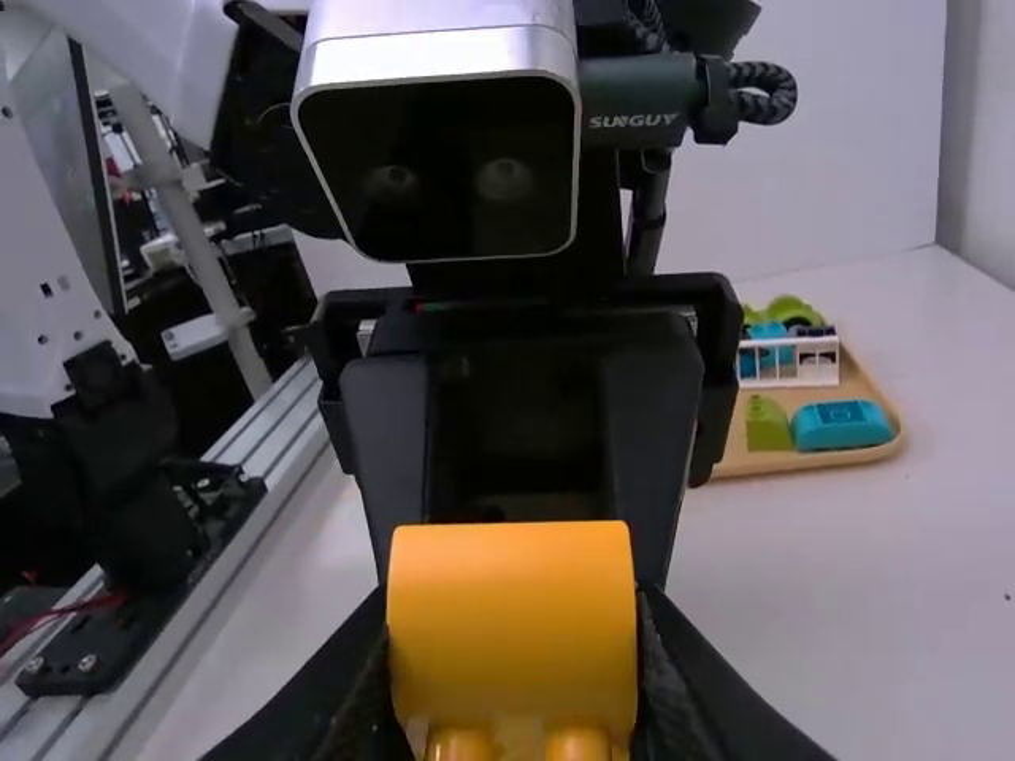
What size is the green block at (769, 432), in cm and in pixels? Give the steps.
Real size ~ 4.0 cm
Edge pixels: (769, 398), (769, 451)
Apparent size = 451 - 398 = 53 px
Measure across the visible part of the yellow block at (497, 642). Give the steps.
Real size ~ 3.1 cm
Edge pixels: (393, 645), (635, 639)
Apparent size = sqrt((635 - 393)**2 + (645 - 639)**2) = 242 px
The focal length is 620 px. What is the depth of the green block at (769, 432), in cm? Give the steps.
Distance = focal length * real size / apparent size = 620 * 4.0 / 53 = 46.8 cm
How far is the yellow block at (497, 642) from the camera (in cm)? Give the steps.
Distance = focal length * real size / apparent size = 620 * 3.1 / 242 = 7.9 cm
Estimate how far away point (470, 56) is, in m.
0.086
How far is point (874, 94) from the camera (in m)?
0.679
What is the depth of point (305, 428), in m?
0.633
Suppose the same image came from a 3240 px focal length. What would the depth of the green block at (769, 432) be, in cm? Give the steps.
Distance = focal length * real size / apparent size = 3240 * 4.0 / 53 = 244.5 cm
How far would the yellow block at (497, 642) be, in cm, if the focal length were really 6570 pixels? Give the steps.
Distance = focal length * real size / apparent size = 6570 * 3.1 / 242 = 84.2 cm
